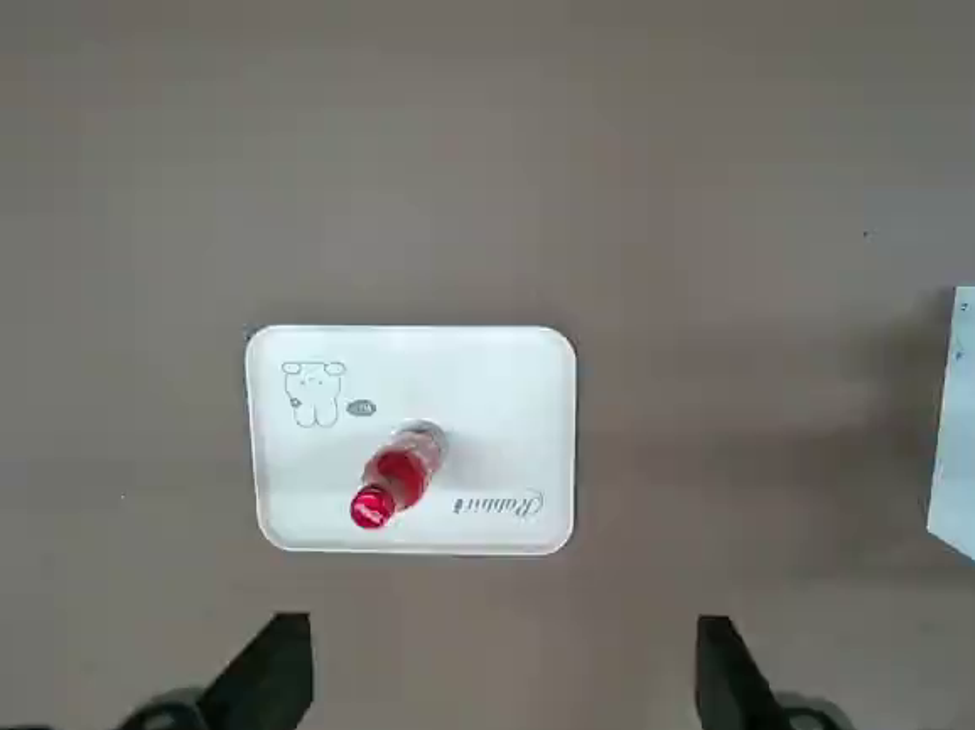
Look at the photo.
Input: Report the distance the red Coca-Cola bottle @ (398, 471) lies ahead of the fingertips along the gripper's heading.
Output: I'd say 33.5 cm.
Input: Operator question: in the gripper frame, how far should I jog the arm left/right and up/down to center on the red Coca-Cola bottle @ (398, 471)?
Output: It's 10.6 cm to the left and 3.5 cm down.
